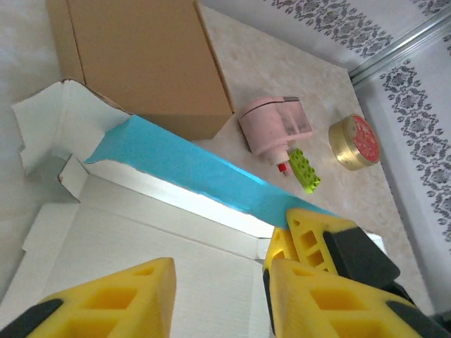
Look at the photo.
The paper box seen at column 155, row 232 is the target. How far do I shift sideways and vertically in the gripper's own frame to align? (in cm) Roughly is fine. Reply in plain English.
Move 6 centimetres left and 9 centimetres down.

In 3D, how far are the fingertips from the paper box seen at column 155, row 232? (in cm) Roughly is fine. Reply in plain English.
Around 18 centimetres, I'd say.

